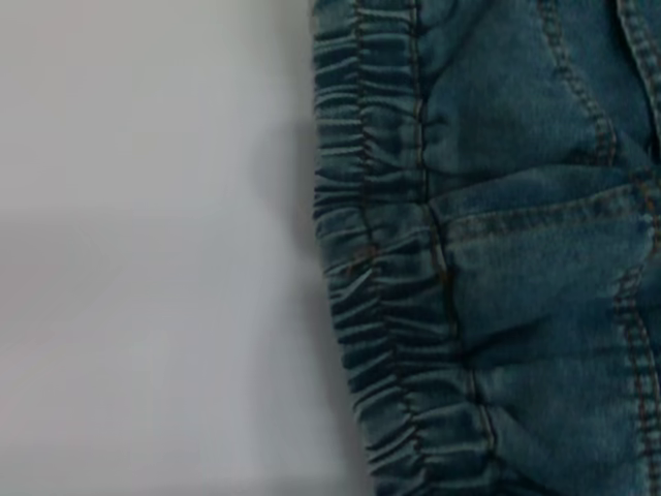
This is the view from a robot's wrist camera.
For this image, determine the depth of point <257, 93>. Answer in a sentence. Measured from the camera, point <257, 93> is 272 mm away.
For this image, determine the depth of point <27, 64>. Answer in a sentence. Measured from the camera, point <27, 64> is 275 mm away.
For this image, determine the depth of point <601, 289>. Answer in a sentence. Measured from the camera, point <601, 289> is 240 mm away.
For this image, determine the depth of point <386, 438>. Answer in a sentence. Measured from the camera, point <386, 438> is 234 mm away.
